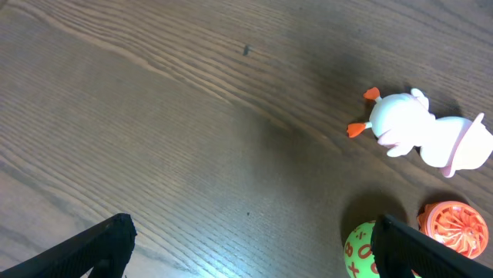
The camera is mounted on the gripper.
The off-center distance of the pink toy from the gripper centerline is 190 millimeters to the right.
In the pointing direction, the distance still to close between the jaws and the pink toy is 134 millimeters.
